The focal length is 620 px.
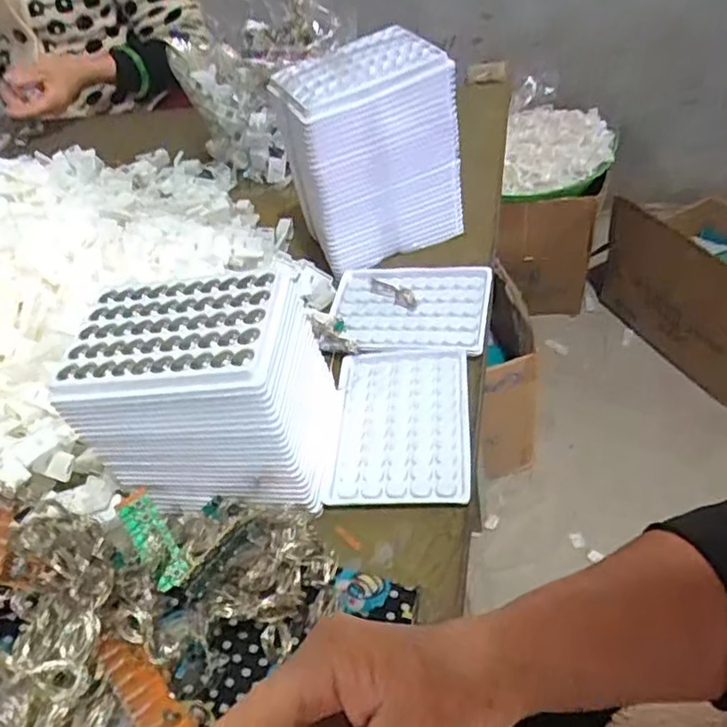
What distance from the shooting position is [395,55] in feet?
1.625

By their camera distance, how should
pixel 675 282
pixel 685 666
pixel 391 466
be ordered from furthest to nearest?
pixel 675 282 → pixel 391 466 → pixel 685 666

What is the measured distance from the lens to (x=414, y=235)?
56.5 cm

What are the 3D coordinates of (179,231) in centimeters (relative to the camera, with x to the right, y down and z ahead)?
(-16.0, -11.4, 53.5)

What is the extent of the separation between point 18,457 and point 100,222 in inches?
9.27

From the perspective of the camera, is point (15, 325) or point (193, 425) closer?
point (193, 425)

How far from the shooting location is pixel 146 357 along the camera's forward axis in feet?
1.119

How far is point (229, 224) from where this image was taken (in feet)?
1.923

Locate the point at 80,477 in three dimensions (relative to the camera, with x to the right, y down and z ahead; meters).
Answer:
(-0.209, 0.084, 0.455)

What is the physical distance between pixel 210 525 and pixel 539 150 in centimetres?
121.3

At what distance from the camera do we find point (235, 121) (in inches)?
25.66

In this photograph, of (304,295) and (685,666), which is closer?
(685,666)

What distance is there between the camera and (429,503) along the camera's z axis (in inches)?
15.16

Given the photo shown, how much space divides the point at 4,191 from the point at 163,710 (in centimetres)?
46.1

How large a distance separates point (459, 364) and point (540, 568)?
0.749 meters

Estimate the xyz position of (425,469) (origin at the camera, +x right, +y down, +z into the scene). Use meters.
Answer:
(0.040, 0.069, 0.402)

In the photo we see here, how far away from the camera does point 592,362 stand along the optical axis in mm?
1341

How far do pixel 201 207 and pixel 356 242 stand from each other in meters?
0.170

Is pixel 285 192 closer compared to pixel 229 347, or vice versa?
pixel 229 347

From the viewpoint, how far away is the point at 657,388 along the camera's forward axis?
1315mm

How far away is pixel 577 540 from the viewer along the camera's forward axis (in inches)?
42.64

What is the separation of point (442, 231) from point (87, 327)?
0.327 meters

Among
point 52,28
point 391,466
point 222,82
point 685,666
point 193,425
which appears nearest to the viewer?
point 685,666
